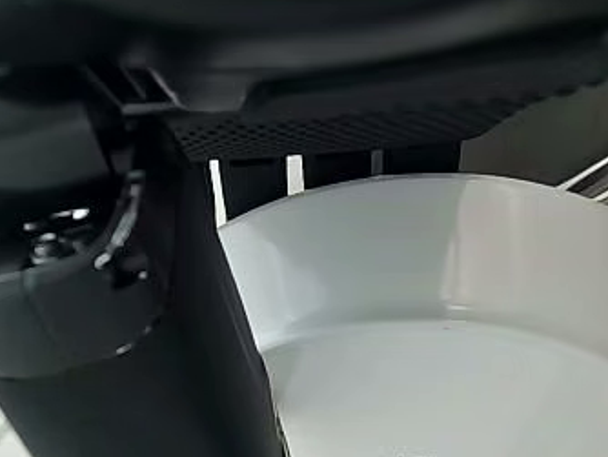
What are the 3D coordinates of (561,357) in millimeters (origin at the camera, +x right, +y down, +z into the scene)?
(50, 26, 109)

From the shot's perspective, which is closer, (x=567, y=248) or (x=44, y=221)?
(x=44, y=221)

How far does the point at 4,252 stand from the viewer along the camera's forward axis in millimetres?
60

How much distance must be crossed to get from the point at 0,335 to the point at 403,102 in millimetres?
52

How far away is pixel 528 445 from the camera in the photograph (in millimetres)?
127

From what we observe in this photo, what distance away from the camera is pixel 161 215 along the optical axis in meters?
0.06

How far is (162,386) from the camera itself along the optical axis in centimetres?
6.3

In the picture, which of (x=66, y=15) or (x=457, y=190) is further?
(x=457, y=190)

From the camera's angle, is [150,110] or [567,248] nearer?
[150,110]

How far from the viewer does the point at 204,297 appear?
0.07m

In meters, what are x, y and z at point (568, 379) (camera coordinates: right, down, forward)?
(0.054, 0.031, 0.113)

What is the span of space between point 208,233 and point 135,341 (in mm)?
17

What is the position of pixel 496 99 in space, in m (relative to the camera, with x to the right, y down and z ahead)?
(0.022, -0.015, 0.069)

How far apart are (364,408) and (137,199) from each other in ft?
0.28

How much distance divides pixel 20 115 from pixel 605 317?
0.354 feet

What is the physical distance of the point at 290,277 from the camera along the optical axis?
11.4 cm

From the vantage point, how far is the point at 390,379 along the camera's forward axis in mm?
119

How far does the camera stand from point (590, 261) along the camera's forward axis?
11.3 cm

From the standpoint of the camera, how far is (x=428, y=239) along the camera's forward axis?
0.11 meters

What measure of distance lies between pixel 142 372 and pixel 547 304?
8.0cm

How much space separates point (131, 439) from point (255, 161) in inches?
2.44
